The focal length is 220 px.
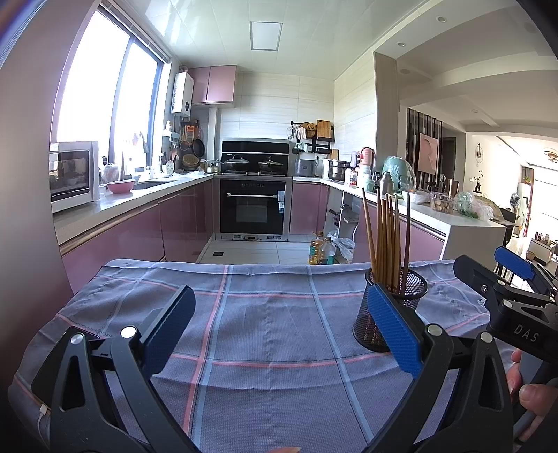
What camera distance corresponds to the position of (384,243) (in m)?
0.283

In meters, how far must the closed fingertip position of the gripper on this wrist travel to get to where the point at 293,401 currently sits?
0.154

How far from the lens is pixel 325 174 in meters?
2.473

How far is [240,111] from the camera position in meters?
2.626

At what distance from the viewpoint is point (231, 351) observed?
0.759ft

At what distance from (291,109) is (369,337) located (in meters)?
3.008

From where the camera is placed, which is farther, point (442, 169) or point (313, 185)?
point (442, 169)

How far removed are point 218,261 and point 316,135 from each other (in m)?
2.074

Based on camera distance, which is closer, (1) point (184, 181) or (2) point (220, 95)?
(1) point (184, 181)

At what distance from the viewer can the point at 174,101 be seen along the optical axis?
1963 millimetres

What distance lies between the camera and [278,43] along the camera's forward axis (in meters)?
1.636

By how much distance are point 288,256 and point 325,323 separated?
1.935m

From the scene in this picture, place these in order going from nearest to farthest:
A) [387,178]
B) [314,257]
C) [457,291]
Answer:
[457,291], [387,178], [314,257]

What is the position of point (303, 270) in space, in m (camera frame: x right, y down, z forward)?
(0.046, 0.094, 0.436)

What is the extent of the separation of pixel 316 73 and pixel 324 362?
316.0 centimetres

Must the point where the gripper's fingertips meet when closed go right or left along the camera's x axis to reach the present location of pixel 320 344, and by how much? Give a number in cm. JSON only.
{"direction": "right", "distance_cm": 5.3}

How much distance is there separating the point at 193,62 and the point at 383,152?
2.493 metres

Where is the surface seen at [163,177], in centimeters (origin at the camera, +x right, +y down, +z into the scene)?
(-114.7, -47.0, 183.5)

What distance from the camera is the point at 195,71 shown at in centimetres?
213.3

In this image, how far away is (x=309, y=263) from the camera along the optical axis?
82.48 inches

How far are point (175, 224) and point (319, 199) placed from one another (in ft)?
5.563

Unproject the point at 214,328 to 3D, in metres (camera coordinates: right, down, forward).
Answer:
(-0.093, 0.144, 0.266)

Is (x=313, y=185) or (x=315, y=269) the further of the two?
(x=313, y=185)

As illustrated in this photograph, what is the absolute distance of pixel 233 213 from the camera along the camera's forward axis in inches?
97.04

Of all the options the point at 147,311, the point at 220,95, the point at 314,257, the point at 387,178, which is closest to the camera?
the point at 147,311

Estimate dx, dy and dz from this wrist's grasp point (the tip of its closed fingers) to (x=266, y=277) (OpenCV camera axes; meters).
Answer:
(-0.027, 0.066, 0.278)

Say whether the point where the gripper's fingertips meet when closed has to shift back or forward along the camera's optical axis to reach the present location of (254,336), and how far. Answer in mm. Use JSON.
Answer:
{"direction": "forward", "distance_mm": 132}
